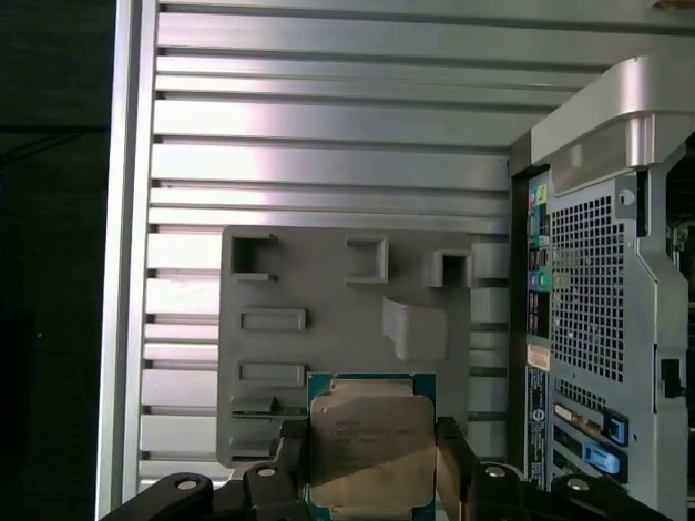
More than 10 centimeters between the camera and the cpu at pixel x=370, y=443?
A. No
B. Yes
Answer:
B
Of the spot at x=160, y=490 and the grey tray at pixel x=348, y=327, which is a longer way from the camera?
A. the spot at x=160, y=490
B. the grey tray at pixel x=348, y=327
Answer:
B
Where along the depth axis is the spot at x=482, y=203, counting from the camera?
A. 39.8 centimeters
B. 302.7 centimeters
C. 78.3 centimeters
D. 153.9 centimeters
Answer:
A
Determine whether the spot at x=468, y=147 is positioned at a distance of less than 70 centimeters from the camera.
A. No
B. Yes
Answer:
B
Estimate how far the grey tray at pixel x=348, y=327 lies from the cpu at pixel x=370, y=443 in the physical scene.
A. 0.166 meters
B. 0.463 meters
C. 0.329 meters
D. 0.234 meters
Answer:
D
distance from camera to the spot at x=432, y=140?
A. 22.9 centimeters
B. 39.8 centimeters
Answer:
B
